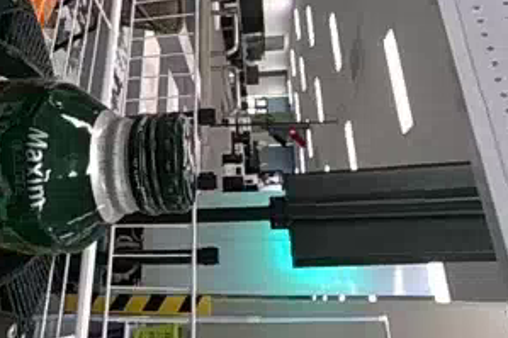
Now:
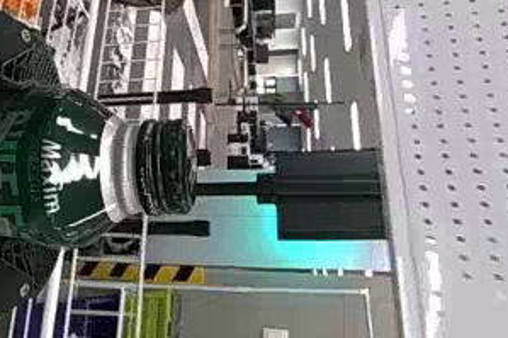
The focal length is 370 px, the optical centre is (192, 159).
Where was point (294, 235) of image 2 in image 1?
[310, 261]
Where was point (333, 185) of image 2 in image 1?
[351, 207]
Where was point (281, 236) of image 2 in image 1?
[296, 263]
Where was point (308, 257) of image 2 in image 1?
[322, 284]
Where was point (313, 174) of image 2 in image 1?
[329, 195]
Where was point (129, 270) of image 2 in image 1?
[131, 303]
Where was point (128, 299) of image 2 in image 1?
[132, 334]
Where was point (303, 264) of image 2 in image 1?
[315, 289]
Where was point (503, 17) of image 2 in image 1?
out of view
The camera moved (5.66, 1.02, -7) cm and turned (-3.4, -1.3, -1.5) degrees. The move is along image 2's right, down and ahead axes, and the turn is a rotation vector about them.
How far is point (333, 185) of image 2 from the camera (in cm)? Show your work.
Match in image 1: (351, 207)
Lens distortion: small
Corrected for the turn = (351, 207) rotated by (3.4, 1.3, 1.5) degrees = (359, 189)
Disparity in x = 359 - 333 = 26 px
Pixels from centre = 359 - 192 = 167 px
Depth = (focal length × move right - pixels from centre × move ahead) / disparity = (370 × 5.66 - 167 × (-7)) / 26 = (2094.2 - (-1169)) / 26 = 3263.2 / 26 = 125.5 cm
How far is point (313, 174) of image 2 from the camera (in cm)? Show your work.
Match in image 1: (329, 195)
Lens distortion: small
Corrected for the turn = (329, 195) rotated by (3.4, 1.3, 1.5) degrees = (337, 177)
Disparity in x = 337 - 313 = 24 px
Pixels from centre = 337 - 192 = 145 px
Depth = (focal length × move right - pixels from centre × move ahead) / disparity = (370 × 5.66 - 145 × (-7)) / 24 = (2094.2 - (-1015)) / 24 = 3109.2 / 24 = 129.5 cm
